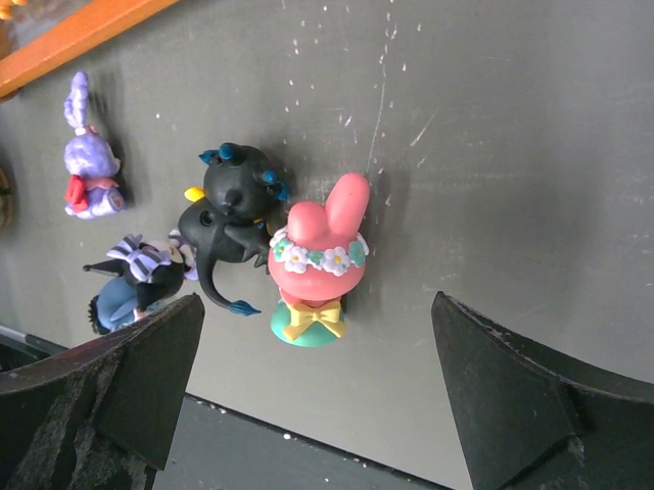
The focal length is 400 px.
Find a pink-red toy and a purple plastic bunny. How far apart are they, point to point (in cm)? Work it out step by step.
Pink-red toy: pixel (319, 252), depth ≈ 16.5 cm
Purple plastic bunny: pixel (94, 196), depth ≈ 25.5 cm
Difference in the image plane ≈ 15.0 cm
Depth difference = 25.5 − 16.5 = 9.0 cm
Total distance = √(difference in the image plane² + depth difference²) = √(15.0² + 9.0²) = 17.5 cm
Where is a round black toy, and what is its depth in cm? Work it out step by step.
Pixel: (223, 224)
Edges: (210, 298), (249, 146)
Apparent size = √((249 − 210)² + (298 − 146)²) = 157 px
Real size ≈ 7.5 cm
Distance from the camera = focal length × real size ÷ apparent size = 400 × 7.5 ÷ 157 = 19.1 cm
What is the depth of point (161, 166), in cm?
25.5
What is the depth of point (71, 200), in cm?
24.6
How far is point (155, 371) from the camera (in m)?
0.109
